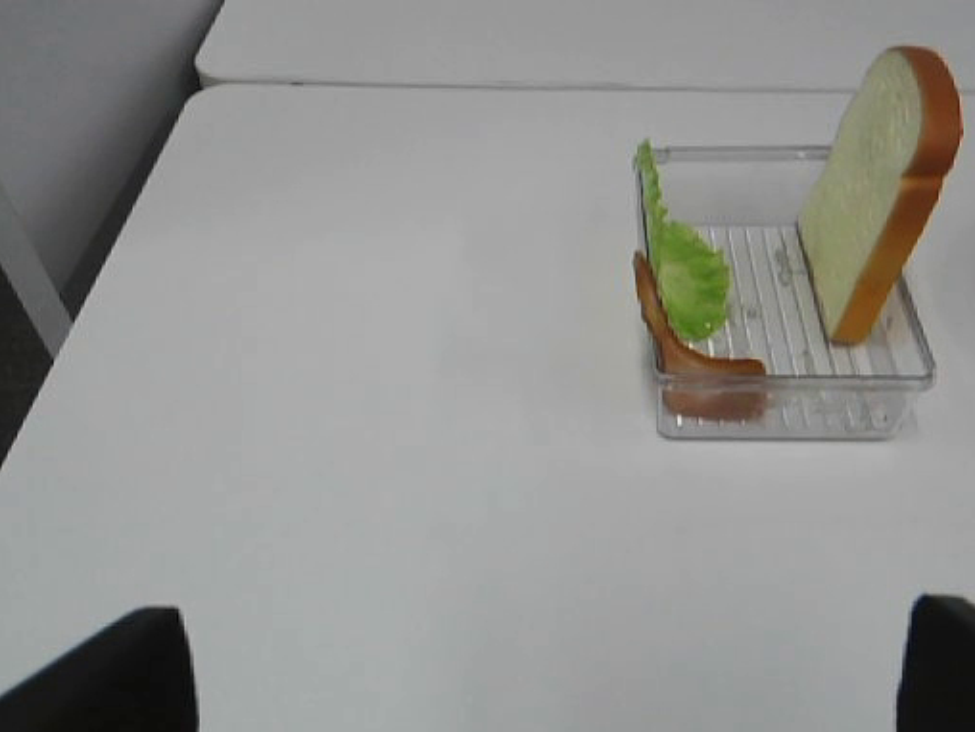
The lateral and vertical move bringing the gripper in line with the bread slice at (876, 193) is 17.2 cm right and 0.8 cm up.
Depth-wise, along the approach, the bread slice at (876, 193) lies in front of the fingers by 38.6 cm.
